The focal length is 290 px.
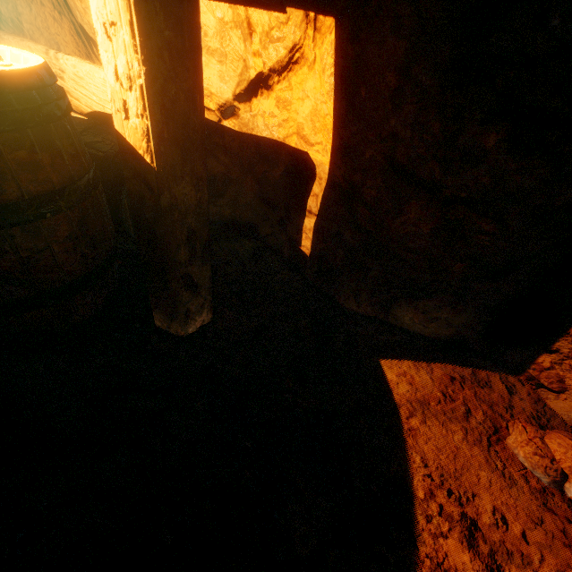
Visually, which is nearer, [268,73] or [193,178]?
[193,178]

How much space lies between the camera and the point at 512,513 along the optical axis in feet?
3.75

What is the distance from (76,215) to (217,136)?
47.0 inches

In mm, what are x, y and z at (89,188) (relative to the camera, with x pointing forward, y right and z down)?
(1063, -728, -364)

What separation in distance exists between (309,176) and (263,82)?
54 centimetres

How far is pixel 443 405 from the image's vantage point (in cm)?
143

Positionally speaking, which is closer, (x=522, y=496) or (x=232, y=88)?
(x=522, y=496)

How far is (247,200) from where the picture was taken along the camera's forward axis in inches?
83.2

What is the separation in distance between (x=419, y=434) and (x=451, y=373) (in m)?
0.44

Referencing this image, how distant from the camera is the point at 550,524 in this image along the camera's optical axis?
1.15m

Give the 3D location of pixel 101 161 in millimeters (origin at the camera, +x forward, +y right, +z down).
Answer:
(1413, -911, -617)

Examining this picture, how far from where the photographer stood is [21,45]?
147 cm

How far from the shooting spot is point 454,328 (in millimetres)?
1636

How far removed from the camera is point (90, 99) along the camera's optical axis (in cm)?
138

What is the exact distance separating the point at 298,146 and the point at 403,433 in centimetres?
158

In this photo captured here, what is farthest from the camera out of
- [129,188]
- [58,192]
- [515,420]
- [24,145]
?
[515,420]

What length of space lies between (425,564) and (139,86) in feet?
5.91

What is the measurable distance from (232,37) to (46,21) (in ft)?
6.22

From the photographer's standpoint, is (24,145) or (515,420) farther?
(515,420)

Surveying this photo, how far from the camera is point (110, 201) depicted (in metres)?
1.44

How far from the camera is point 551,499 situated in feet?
3.93

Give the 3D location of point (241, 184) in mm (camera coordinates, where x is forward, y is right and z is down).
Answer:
(2062, -322, -732)

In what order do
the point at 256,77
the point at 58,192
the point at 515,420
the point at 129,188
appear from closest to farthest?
the point at 58,192 < the point at 129,188 < the point at 515,420 < the point at 256,77
